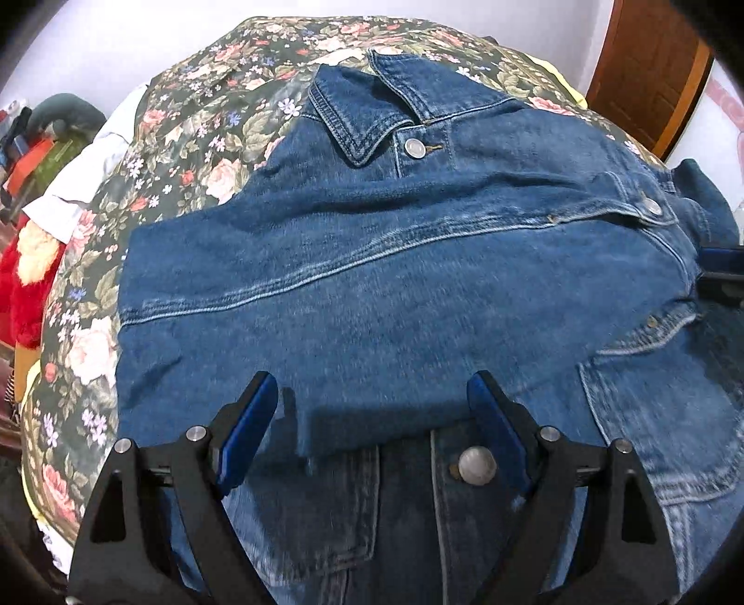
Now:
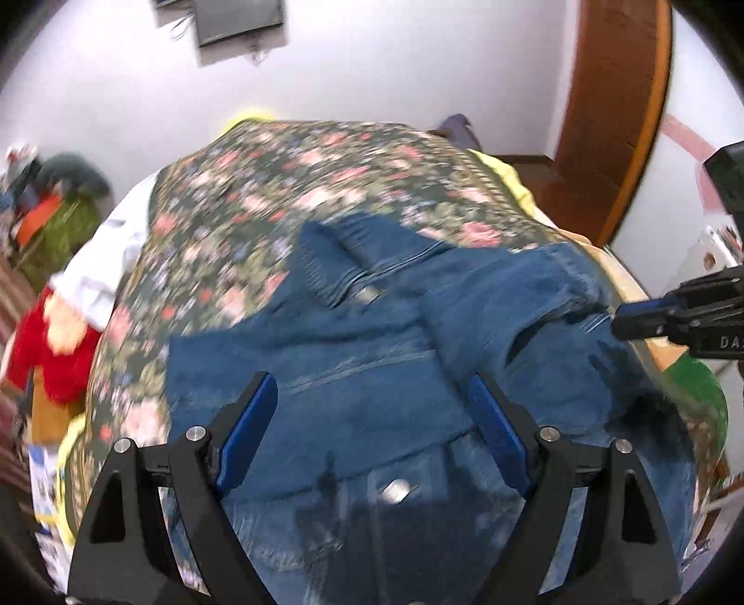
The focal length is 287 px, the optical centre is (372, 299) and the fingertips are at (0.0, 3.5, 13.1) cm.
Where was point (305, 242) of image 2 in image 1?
[323, 84]
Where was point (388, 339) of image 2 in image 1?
[448, 206]
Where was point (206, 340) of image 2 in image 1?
[176, 228]
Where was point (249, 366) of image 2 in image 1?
[230, 254]
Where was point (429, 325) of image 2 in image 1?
[511, 189]
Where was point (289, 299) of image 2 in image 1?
[296, 158]
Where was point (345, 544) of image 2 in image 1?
[374, 552]
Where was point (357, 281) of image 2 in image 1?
[399, 130]
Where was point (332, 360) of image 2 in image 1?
[359, 237]
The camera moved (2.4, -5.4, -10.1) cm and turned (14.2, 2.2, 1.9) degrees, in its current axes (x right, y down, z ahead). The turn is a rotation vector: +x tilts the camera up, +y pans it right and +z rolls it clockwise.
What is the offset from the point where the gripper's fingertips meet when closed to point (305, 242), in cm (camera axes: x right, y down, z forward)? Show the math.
Same point in image 1: (323, 84)
Lens distortion: too large to triangulate
Estimated depth ≈ 31.0 cm
Right of the camera ≈ -7.5 cm
Down from the camera ≈ -6.4 cm
Offset = (right, down, depth) - fingertips = (-7.5, -6.4, 31.0) - (0.0, 3.5, 13.1) = (-7.5, -9.9, 17.9) cm
If I closed now, would that point be between the fingertips? no
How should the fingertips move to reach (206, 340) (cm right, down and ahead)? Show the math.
Same point in image 1: (176, 228)
Lens distortion: too large to triangulate
Estimated depth ≈ 29.1 cm
Right of the camera ≈ -19.3 cm
Down from the camera ≈ 4.8 cm
Offset = (right, down, depth) - fingertips = (-19.3, 4.8, 29.1) - (0.0, 3.5, 13.1) = (-19.3, 1.3, 16.0) cm
If I closed now, would that point be between the fingertips? no
